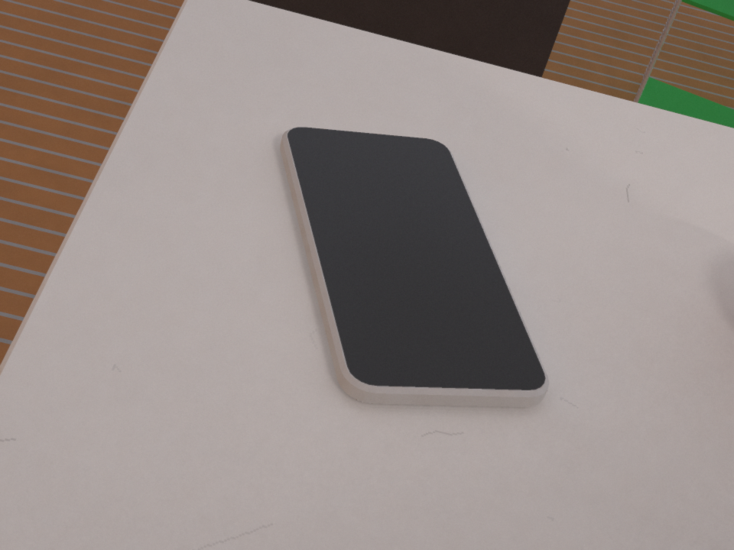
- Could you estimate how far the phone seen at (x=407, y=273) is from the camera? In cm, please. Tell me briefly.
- Maybe 46.7 centimetres.
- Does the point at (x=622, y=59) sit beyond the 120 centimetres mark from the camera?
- yes
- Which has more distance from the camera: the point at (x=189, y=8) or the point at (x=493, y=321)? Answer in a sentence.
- The point at (x=189, y=8) sits farther back.
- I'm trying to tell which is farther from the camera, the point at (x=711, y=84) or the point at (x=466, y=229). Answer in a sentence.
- The point at (x=711, y=84), it's more distant.
